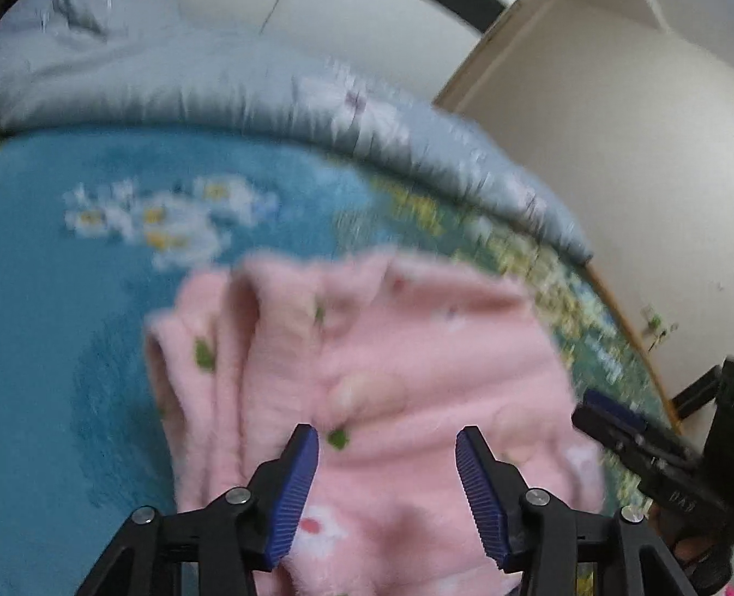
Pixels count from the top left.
Work out how far point 477,372 is from point 623,184. (Unit: centimetres) Roughly is fine. -> 231
Which object, point 313,433 or the folded pink fleece garment at 378,374, has more distance to the camera? -> folded pink fleece garment at 378,374
